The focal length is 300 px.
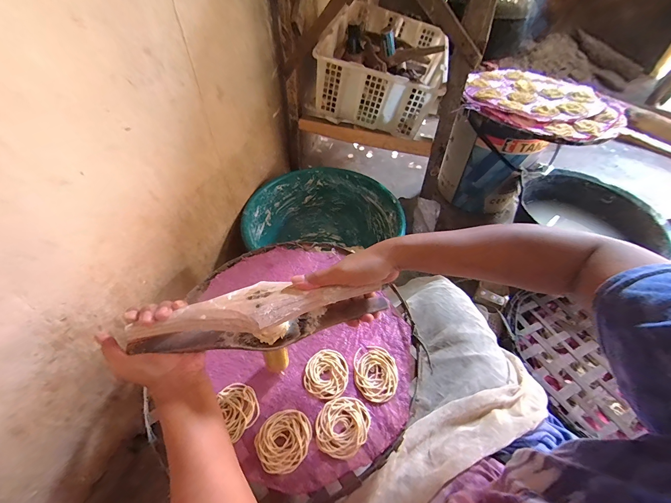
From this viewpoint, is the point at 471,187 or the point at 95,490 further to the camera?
the point at 471,187

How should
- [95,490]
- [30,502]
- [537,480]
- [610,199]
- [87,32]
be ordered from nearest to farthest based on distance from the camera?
1. [537,480]
2. [87,32]
3. [30,502]
4. [95,490]
5. [610,199]

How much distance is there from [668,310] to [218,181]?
2.484 feet

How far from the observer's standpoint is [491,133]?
0.894 meters

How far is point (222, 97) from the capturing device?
67.5 cm

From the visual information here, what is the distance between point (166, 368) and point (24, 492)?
31.6cm

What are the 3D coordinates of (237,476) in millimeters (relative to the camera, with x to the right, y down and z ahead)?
(-103, 237, 319)

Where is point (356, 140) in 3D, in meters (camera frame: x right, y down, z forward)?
(0.068, -0.363, 0.991)

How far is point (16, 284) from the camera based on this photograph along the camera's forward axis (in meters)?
0.358

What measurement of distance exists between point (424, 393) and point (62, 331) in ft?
1.858

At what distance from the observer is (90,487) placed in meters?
0.524

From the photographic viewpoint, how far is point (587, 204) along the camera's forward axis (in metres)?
1.054

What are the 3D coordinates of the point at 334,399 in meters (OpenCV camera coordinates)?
(-0.002, 0.214, 0.438)

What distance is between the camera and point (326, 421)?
418mm

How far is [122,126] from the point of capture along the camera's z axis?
45.7 cm

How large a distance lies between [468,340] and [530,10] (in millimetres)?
1946

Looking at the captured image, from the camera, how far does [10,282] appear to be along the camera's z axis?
13.81 inches

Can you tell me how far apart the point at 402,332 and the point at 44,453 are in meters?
0.560

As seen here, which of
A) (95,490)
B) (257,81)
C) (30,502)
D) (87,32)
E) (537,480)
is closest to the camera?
(537,480)

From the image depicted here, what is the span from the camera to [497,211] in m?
1.105

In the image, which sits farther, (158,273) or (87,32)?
(158,273)

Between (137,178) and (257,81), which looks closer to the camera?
(137,178)

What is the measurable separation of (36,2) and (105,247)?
0.297 metres
